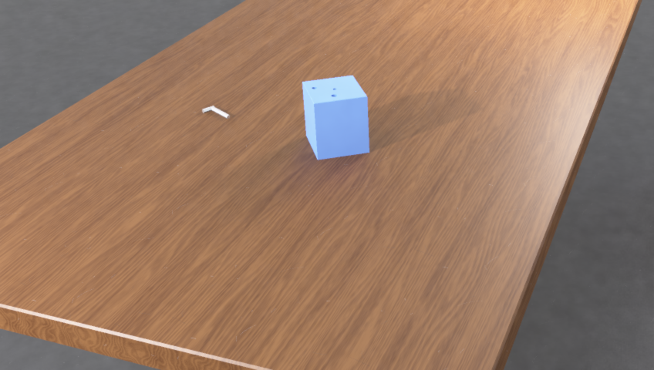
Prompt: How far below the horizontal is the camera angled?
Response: 28 deg.

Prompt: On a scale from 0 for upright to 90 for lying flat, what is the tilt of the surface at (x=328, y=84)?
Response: 90 deg.

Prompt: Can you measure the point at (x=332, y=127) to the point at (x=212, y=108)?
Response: 22.5 centimetres.

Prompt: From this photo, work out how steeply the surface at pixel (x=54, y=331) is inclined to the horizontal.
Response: 90 deg.

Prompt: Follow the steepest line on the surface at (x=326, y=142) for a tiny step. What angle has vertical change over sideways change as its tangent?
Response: 90 deg.

